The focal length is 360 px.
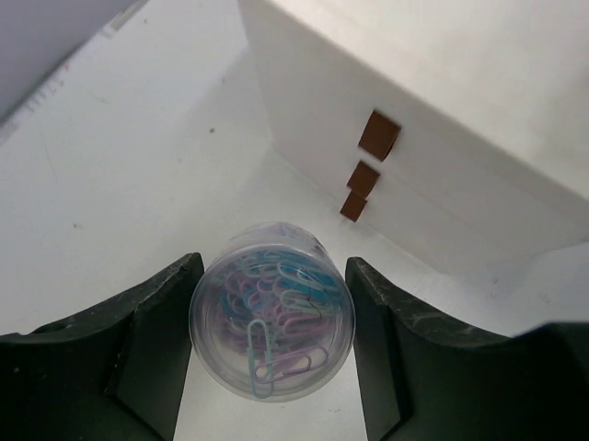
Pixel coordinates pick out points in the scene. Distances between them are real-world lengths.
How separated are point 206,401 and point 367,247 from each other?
0.800 ft

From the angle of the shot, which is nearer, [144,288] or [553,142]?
[144,288]

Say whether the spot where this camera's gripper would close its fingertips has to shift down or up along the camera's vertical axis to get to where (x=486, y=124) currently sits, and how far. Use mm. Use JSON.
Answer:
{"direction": "up", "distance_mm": 65}

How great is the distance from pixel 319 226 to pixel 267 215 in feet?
0.207

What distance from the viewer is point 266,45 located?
0.247 m

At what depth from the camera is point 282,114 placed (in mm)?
331

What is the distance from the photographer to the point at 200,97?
0.473 meters

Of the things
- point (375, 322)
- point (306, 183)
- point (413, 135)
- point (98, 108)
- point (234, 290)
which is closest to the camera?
point (375, 322)

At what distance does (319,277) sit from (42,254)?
1.439 feet

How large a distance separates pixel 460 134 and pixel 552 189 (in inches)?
1.98

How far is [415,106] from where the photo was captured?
18.6 cm

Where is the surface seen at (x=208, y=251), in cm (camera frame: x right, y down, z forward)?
(-9.3, 3.2, 42.4)

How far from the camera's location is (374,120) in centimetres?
22.2

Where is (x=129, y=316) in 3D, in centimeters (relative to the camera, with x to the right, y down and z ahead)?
(-3.7, 2.2, 8.4)

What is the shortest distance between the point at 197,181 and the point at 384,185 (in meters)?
0.242

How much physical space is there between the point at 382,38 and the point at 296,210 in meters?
0.249

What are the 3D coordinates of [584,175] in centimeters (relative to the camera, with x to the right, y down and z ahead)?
(13.7, -2.3, 16.4)

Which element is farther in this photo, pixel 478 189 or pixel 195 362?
pixel 195 362

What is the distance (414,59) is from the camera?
0.636ft

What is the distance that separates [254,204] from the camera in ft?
1.420

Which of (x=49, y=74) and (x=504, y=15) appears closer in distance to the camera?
(x=504, y=15)

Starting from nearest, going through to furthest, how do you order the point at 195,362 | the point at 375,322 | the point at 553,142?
the point at 375,322 < the point at 553,142 < the point at 195,362

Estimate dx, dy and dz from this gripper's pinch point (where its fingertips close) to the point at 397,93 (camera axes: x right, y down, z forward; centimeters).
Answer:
(6.3, -8.5, 3.9)

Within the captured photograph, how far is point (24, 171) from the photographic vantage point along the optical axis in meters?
0.467

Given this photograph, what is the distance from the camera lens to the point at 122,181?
0.453m

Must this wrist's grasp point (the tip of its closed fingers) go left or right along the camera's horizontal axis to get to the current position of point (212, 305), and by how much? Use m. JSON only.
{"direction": "left", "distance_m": 0.022}

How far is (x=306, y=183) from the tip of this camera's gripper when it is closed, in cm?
29.4
